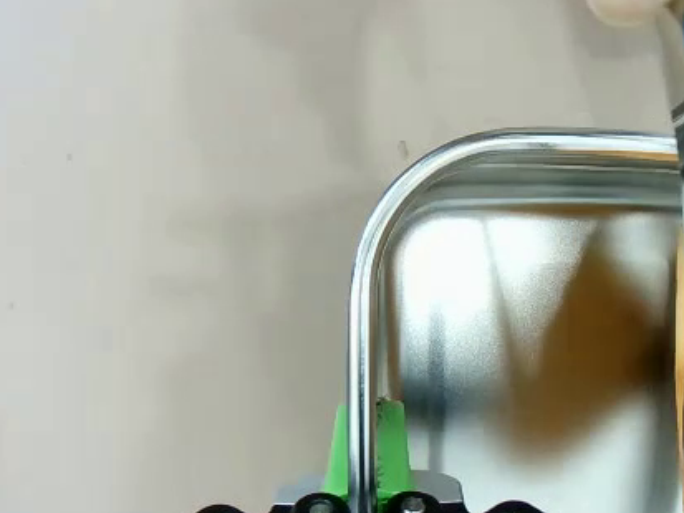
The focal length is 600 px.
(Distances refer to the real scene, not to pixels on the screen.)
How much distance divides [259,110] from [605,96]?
189 mm

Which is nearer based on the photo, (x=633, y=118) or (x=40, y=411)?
(x=633, y=118)

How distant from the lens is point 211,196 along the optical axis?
317 mm

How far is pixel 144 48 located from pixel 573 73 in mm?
241

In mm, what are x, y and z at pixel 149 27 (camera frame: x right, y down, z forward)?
(-113, -132, 320)

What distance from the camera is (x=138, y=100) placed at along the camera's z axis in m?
0.32

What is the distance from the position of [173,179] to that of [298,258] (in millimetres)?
83

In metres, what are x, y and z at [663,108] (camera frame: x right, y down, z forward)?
(0.178, -0.085, 0.296)

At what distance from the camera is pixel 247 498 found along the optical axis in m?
0.32

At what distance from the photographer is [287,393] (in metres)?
0.32

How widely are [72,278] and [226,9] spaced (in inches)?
6.89

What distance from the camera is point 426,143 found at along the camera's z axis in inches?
12.11

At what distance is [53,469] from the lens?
326 millimetres

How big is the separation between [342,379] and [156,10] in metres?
0.23

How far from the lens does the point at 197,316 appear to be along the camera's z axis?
12.52 inches

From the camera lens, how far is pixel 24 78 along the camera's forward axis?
327mm

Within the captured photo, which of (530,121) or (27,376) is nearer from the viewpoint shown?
(530,121)

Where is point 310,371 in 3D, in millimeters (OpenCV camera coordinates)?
(-17, 60, 313)

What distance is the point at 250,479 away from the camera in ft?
1.04

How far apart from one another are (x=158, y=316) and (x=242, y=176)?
8.9 cm

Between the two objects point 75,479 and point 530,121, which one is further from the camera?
point 75,479
